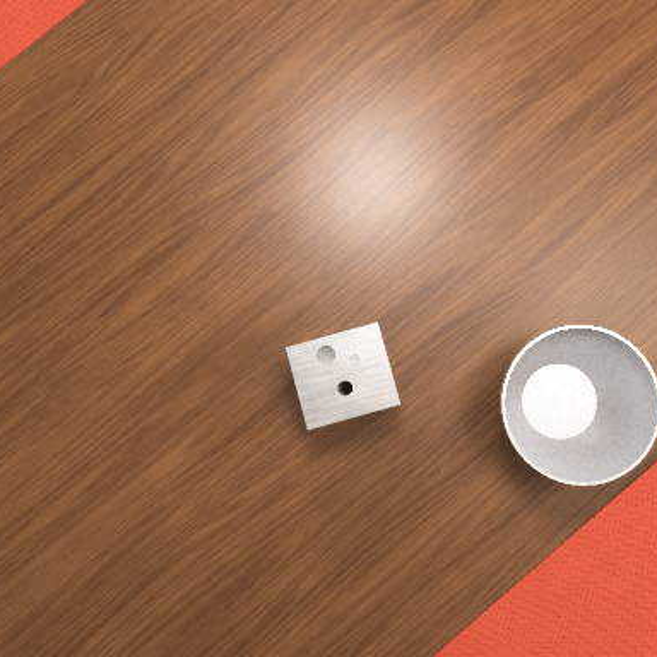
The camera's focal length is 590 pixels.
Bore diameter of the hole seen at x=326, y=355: 0.6 in
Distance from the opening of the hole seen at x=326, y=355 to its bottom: 0.4 in
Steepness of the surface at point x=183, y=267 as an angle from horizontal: 0 deg
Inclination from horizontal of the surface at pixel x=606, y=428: 51 deg
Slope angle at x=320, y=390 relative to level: 0 deg
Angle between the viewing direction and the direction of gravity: 7 deg
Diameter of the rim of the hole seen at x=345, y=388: 0.5 in
